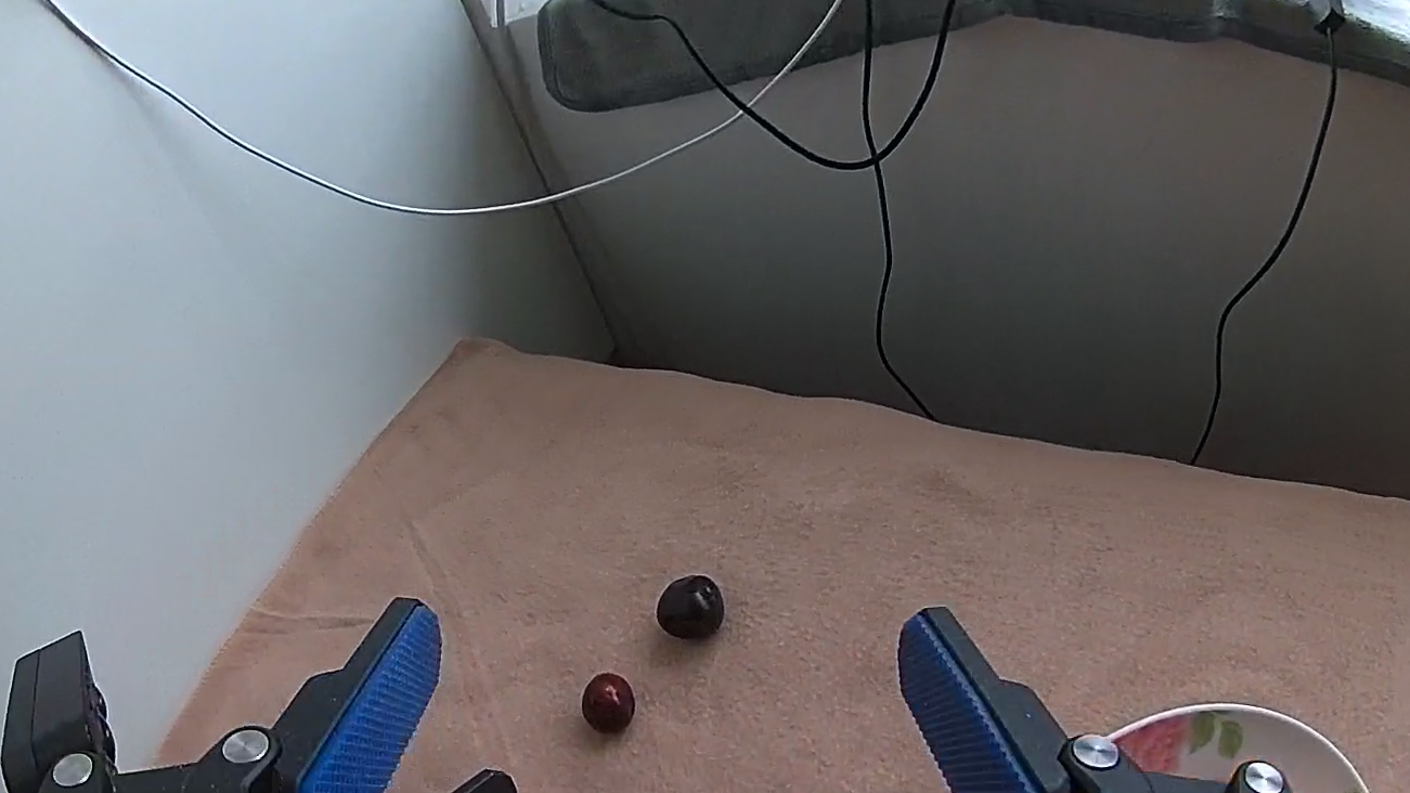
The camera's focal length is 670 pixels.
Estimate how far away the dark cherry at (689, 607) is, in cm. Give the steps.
Physical span ≈ 2.7 cm
Edge pixels: (657, 607), (724, 607)
Span in pixels = 724 - 657 = 67 px
Depth = focal length * physical span / span in pixels = 670 * 2.7 / 67 = 27.0 cm
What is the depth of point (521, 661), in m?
0.280
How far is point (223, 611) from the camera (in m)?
0.327
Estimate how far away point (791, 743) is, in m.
0.225
